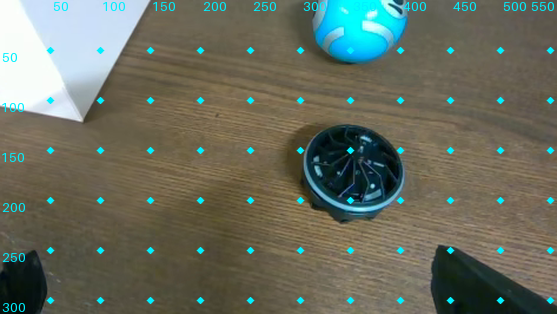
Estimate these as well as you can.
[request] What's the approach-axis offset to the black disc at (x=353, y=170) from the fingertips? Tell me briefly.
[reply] Around 10.3 centimetres to go.
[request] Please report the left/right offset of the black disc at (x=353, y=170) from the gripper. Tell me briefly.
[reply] Best guess: 6.5 centimetres right.
